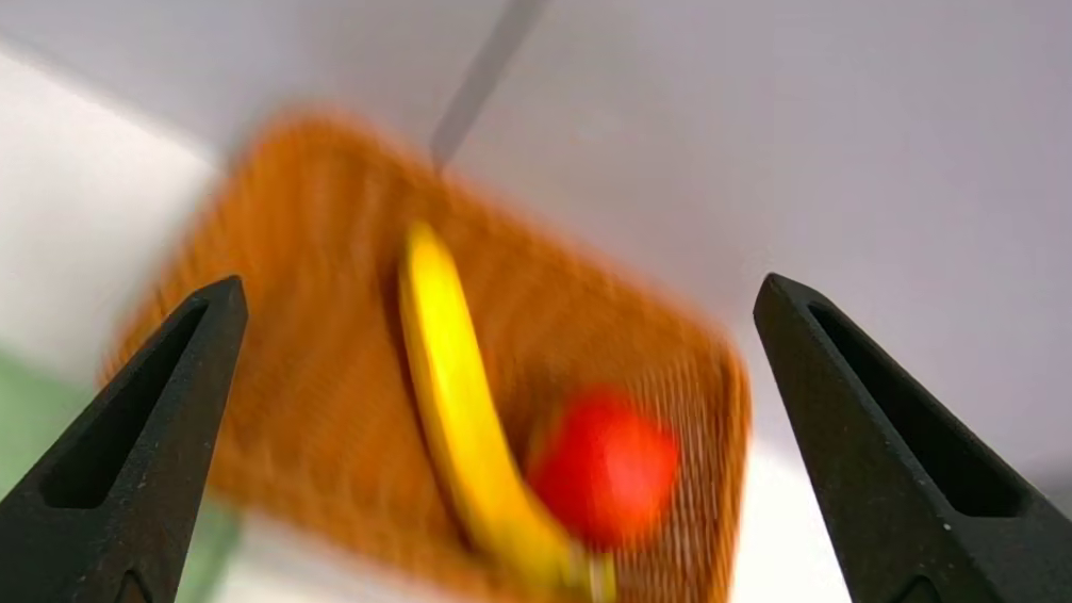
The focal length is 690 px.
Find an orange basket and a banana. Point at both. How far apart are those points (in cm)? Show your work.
Orange basket: pixel (322, 465), depth ≈ 35.1 cm
Banana: pixel (515, 532), depth ≈ 32.1 cm
Gap in the image plane ≈ 9.8 cm
Depth gap = 35.1 - 32.1 = 3.0 cm
Distance = √(gap in the image plane² + depth gap²) = √(9.8² + 3.0²) = 10.2 cm
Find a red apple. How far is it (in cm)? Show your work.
Position in the image: (606, 459)
Opposite edges: (552, 427), (662, 516)
Size in the image = √((662 - 552)² + (516 - 427)²) = 141 px
Real size ≈ 6.5 cm
Distance from the camera = focal length · real size / size in the image = 690 · 6.5 / 141 = 31.8 cm
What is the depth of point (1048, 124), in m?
0.251
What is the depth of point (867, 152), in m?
0.283
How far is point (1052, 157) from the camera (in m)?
0.261
